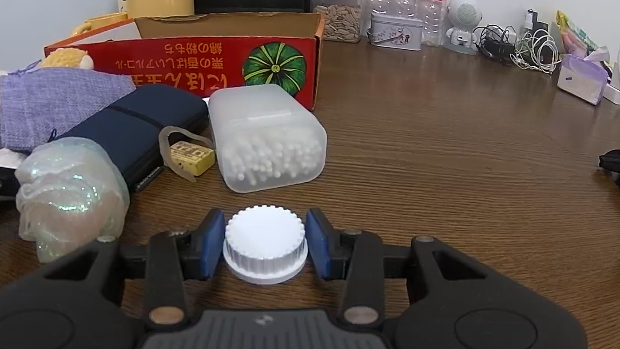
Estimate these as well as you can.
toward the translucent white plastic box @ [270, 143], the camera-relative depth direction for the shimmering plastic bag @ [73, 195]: farther
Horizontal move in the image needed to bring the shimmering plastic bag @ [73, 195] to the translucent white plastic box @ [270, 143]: right.
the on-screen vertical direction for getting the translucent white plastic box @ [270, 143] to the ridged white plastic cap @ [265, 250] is down
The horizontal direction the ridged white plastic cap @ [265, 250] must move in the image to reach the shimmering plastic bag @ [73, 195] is left.
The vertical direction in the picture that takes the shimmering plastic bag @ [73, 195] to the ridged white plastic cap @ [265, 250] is down.
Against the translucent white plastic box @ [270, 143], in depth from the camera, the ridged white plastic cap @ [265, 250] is closer.
